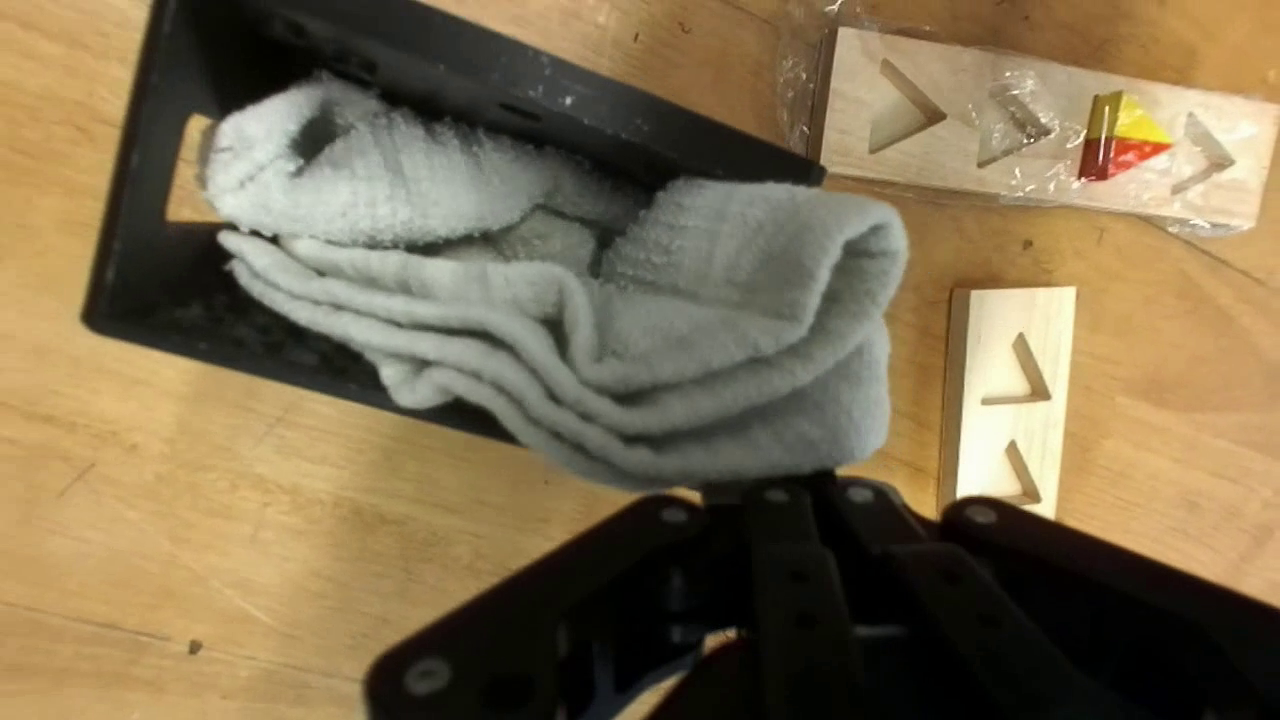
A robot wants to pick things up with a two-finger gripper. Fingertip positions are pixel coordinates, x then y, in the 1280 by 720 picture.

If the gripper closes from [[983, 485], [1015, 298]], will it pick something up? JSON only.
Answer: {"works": false, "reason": "finger_hits_object"}

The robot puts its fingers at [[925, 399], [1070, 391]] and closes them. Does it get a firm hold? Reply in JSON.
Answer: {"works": true}

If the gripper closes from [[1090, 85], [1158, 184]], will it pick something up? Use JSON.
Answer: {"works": true}

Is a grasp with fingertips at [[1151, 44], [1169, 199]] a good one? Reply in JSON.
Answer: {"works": false, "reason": "slips"}

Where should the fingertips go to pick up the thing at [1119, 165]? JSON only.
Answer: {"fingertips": [[1102, 44], [1124, 222]]}

